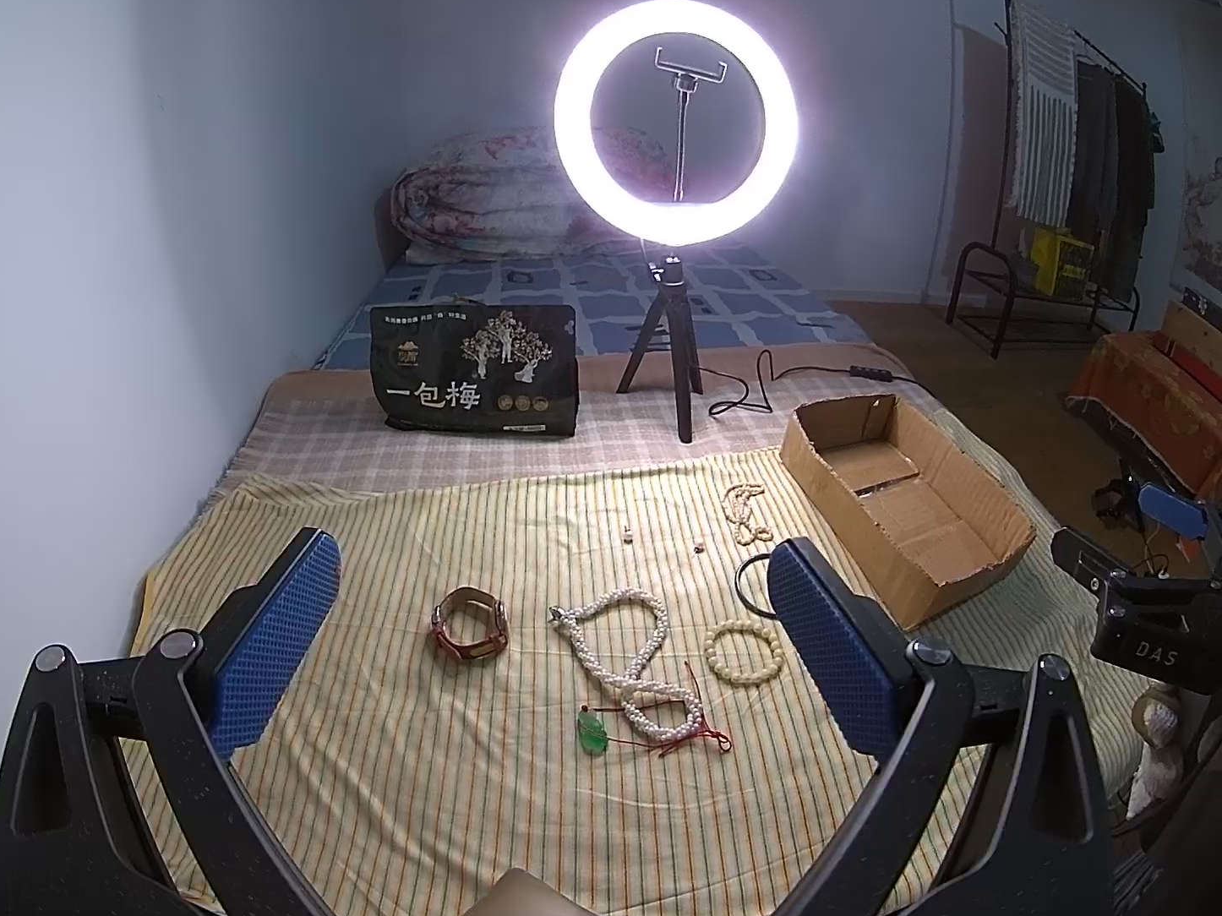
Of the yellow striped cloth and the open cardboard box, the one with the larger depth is the open cardboard box.
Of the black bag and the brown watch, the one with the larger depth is the black bag.
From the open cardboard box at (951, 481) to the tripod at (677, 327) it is 0.360 meters.
